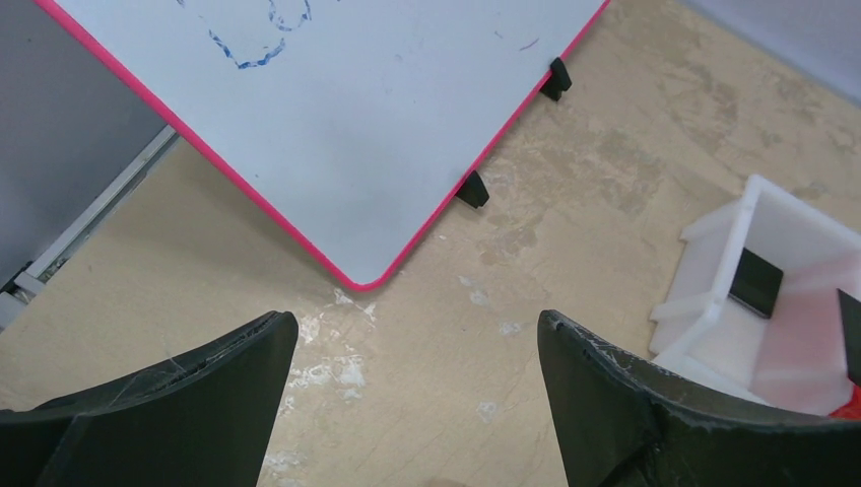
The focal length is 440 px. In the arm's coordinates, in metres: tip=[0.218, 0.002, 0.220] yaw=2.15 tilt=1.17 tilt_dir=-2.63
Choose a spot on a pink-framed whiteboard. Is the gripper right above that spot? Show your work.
Pink-framed whiteboard: pixel (345, 100)
Going straight down, the gripper lands at: (383, 364)
Gap right in the image ≈ -0.037 m
Gap up in the image ≈ 0.161 m
Image right, in the arm's axes = (cos(yaw), sin(yaw)) = (cos(2.15), sin(2.15)) = (-0.547, 0.837)
Image up, in the arm's axes = (-sin(yaw), cos(yaw)) = (-0.837, -0.547)
Move = gap right × image right + gap up × image up = -0.037 × (-0.547, 0.837) + 0.161 × (-0.837, -0.547) = (-0.115, -0.119) m
Target = tip + move = (0.218, 0.002) + (-0.115, -0.119) = (0.103, -0.117) m
Distance to move = √((-0.115)² + (-0.119)²) = 0.165 m
Lined up (within 0.02 m)? 0.165 ≥ 0.02, so no
